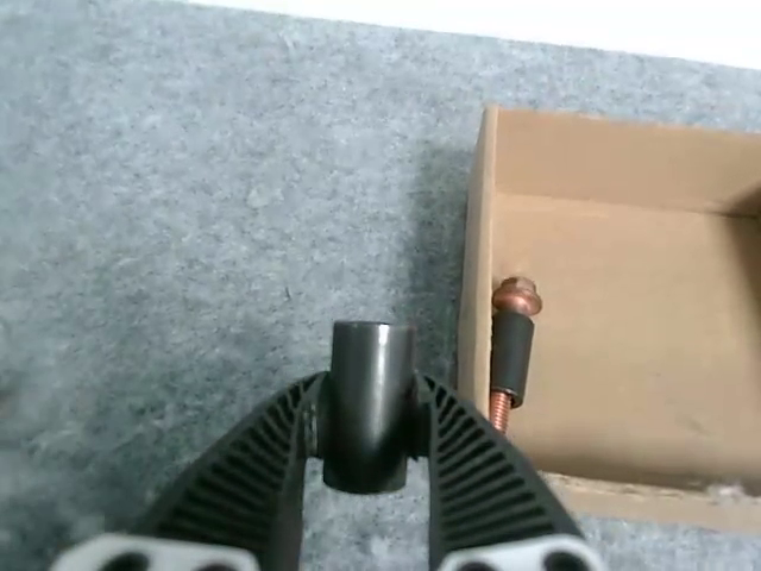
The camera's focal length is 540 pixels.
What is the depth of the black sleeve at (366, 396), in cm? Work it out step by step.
Real span ≈ 3.4 cm
Opposite edges: (358, 492), (374, 322)
Span in the image = √((374 - 358)² + (492 - 322)²) = 171 px
Distance from the camera = focal length × real span / span in the image = 540 × 3.4 / 171 = 10.7 cm
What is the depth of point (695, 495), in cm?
14.2
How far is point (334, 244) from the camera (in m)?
0.242
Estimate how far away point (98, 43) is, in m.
0.318
